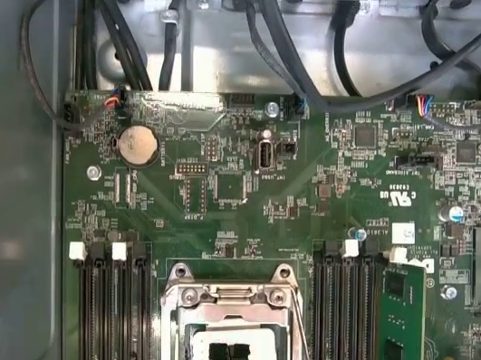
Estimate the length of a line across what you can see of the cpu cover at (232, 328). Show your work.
Real size ≈ 7.7 cm
Endpoints: (160, 328), (303, 329)
Size in the image = √((303 - 160)² + (329 - 328)²) = 143 px
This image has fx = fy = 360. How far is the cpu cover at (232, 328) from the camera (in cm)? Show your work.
Distance = focal length · real size / size in the image = 360 · 7.7 / 143 = 19.4 cm
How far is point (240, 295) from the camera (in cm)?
18.8
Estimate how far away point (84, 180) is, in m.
0.190
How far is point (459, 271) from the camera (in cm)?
19.8
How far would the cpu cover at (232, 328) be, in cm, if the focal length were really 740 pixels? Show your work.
Distance = focal length · real size / size in the image = 740 · 7.7 / 143 = 39.8 cm
